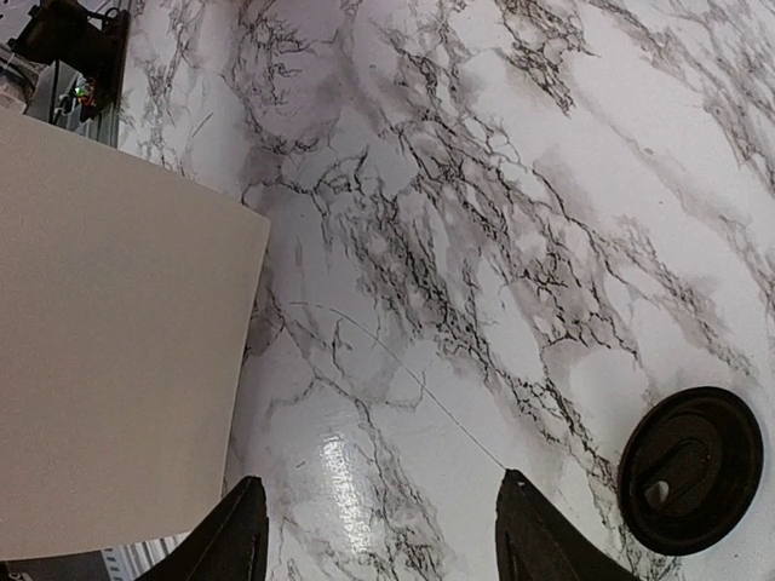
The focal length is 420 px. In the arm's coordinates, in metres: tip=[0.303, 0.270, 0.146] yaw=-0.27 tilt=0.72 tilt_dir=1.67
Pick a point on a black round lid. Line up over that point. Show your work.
Black round lid: at (690, 469)
Where the gripper would land: (453, 428)
Error right in the image ≈ 0.135 m
Error up in the image ≈ -0.032 m
Image right, in the arm's axes = (cos(yaw), sin(yaw)) = (cos(-0.27), sin(-0.27)) = (0.964, -0.267)
Image up, in the arm's axes = (-sin(yaw), cos(yaw)) = (0.267, 0.964)
Move = error right × image right + error up × image up = 0.135 × (0.964, -0.267) + (-0.032) × (0.267, 0.964) = (0.122, -0.067) m
Goal = tip + move = (0.303, 0.270) + (0.122, -0.067) = (0.425, 0.203) m
Length of the move = √(0.122² + (-0.067)²) = 0.139 m
Lined up to begin with (within 0.02 m)? 0.139 ≥ 0.02, so no
